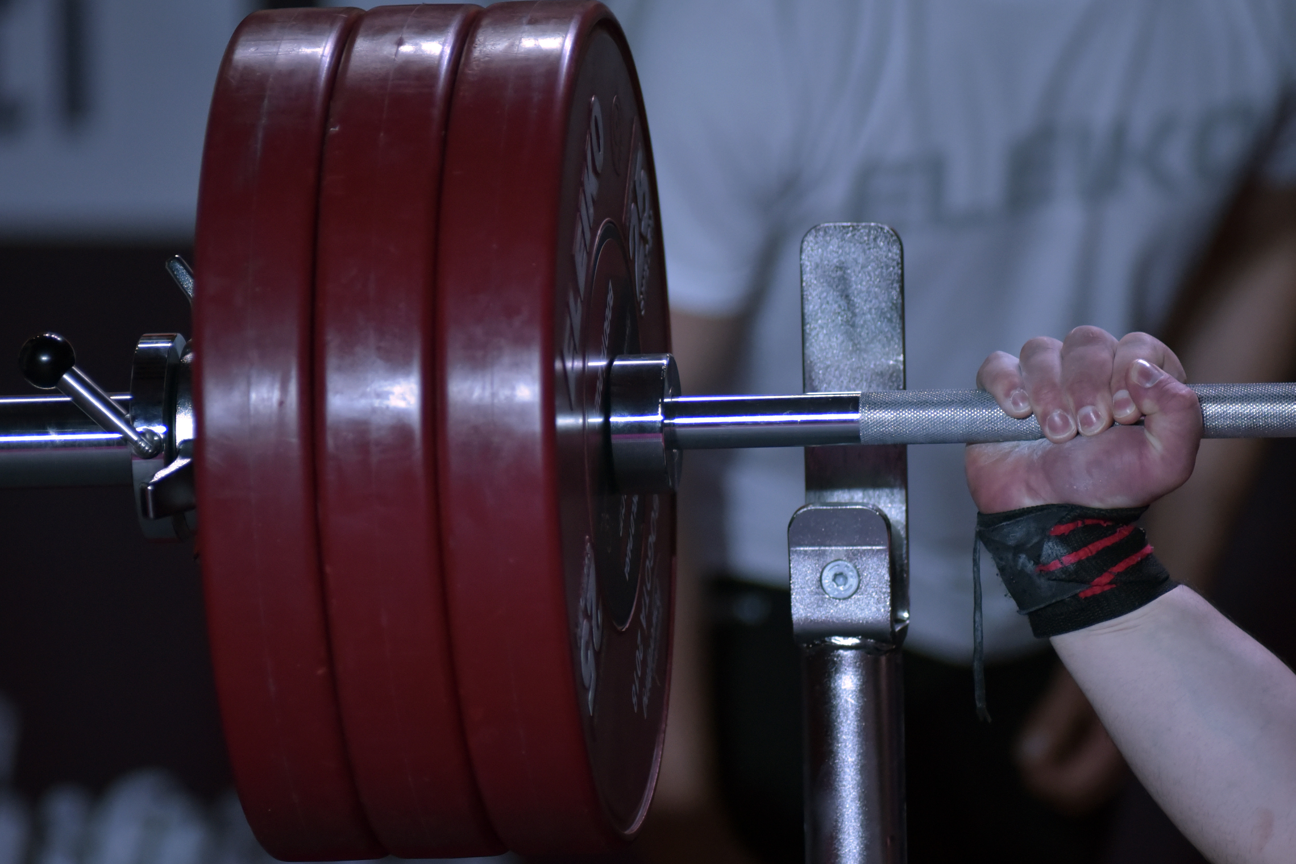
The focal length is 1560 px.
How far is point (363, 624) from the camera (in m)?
0.720
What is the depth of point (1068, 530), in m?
0.845
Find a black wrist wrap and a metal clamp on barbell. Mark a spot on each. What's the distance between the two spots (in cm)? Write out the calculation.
Black wrist wrap: at (1072, 564), depth ≈ 84.6 cm
Metal clamp on barbell: at (109, 430), depth ≈ 81.8 cm
Offset in the image plane ≈ 51.8 cm
Depth offset = 84.6 − 81.8 = 2.8 cm
Distance = √(offset in the image plane² + depth offset²) = √(51.8² + 2.8²) = 51.9 cm
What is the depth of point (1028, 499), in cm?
86.6
